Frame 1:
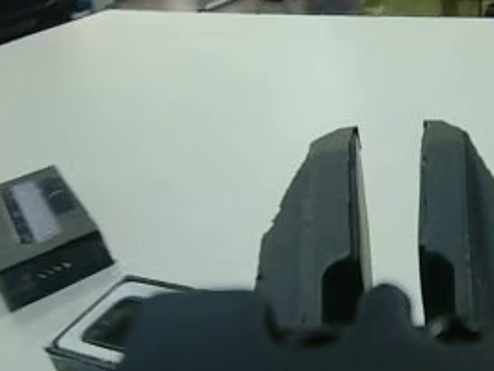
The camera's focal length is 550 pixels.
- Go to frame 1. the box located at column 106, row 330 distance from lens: 26.7 centimeters.
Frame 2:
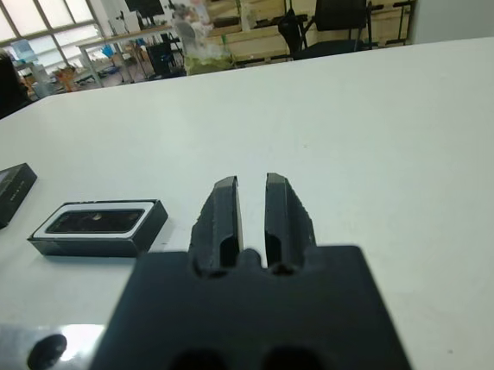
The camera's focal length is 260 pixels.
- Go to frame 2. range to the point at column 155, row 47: 357.8 centimeters.
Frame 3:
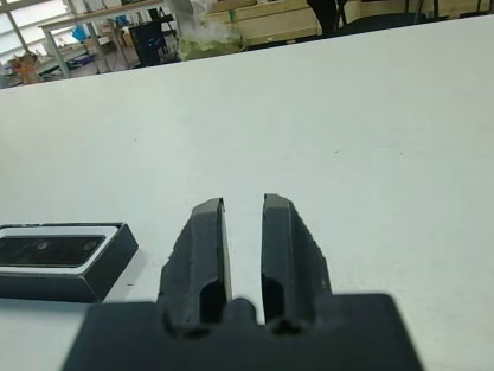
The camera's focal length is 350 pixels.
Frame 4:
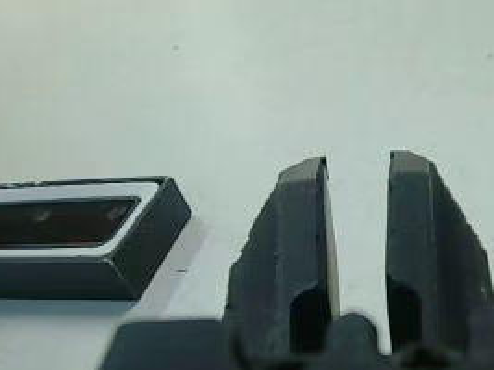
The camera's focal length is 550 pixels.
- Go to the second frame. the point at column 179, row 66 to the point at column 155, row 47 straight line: 37.8 centimeters.
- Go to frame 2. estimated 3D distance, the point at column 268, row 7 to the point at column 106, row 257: 290.9 centimeters.
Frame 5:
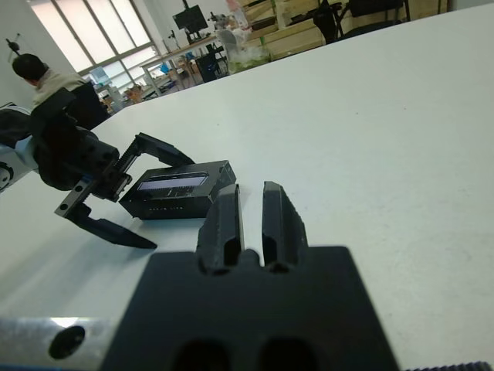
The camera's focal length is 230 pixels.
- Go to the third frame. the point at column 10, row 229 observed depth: 24.7 centimeters.
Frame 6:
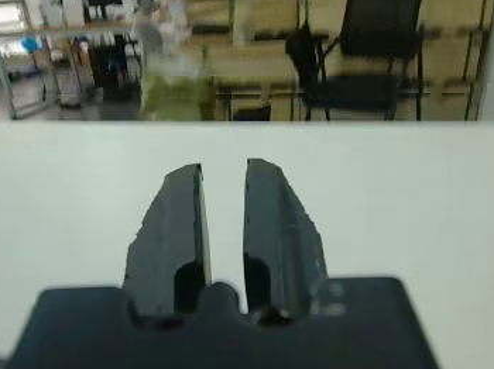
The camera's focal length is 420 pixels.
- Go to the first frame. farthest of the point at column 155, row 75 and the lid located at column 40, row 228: The point at column 155, row 75.
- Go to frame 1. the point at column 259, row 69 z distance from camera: 62.1 centimeters.
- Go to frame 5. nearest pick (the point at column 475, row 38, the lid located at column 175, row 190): The lid located at column 175, row 190.
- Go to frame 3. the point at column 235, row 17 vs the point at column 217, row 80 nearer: The point at column 217, row 80.
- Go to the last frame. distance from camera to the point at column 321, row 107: 211.3 centimeters.
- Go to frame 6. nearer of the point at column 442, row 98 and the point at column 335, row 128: The point at column 335, row 128.
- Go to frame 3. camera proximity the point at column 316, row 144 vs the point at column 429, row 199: The point at column 429, row 199.
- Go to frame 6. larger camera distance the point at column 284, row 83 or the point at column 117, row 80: The point at column 117, row 80.
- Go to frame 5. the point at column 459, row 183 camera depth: 15.6 centimeters.
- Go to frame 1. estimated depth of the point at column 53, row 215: 36.3 centimeters.
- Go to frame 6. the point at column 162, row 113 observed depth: 246.6 centimeters.
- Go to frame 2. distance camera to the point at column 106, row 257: 21.5 centimeters.
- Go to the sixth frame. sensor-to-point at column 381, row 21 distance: 234.8 centimeters.
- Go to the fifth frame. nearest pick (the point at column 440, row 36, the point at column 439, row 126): The point at column 439, row 126.
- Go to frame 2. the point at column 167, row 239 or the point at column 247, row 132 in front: The point at column 167, row 239.
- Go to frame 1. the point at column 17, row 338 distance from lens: 31.3 centimeters.
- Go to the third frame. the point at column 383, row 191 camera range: 23.3 centimeters.
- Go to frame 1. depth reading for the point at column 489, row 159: 35.4 centimeters.
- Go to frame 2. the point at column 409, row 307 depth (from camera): 13.5 centimeters.
